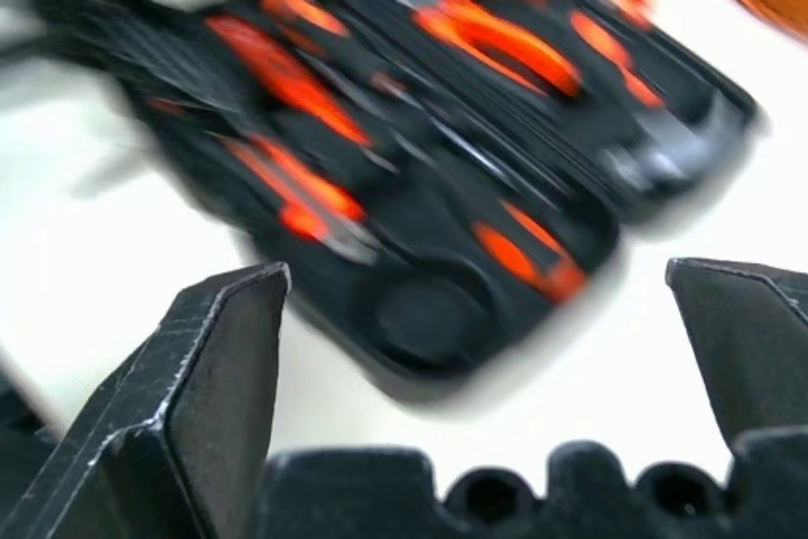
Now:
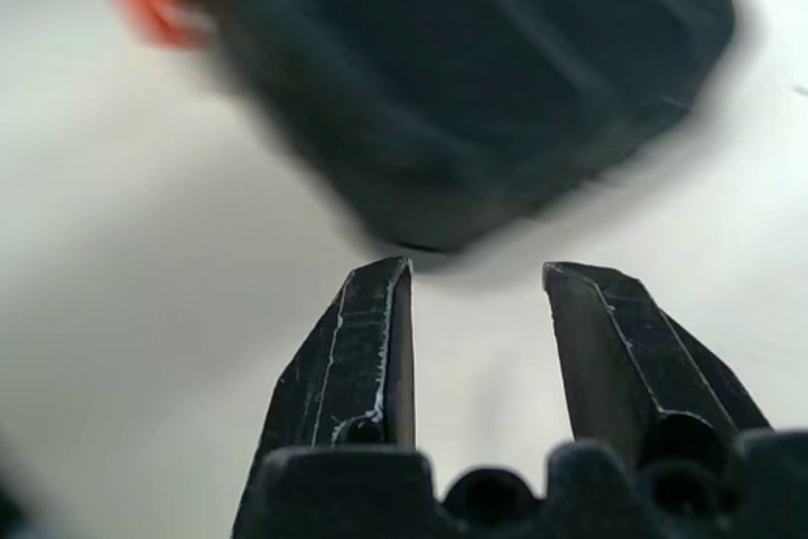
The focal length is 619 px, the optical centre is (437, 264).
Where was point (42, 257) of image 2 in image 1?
hidden
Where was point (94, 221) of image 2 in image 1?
hidden
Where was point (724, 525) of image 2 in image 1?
on the gripper
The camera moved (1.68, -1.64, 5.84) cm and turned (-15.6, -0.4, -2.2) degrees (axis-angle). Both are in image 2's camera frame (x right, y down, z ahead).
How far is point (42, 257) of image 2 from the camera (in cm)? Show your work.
Match in image 1: hidden, so can't triangulate
Depth ≈ 17.1 cm
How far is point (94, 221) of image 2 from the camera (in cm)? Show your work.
Match in image 1: hidden, so can't triangulate
Depth ≈ 17.7 cm
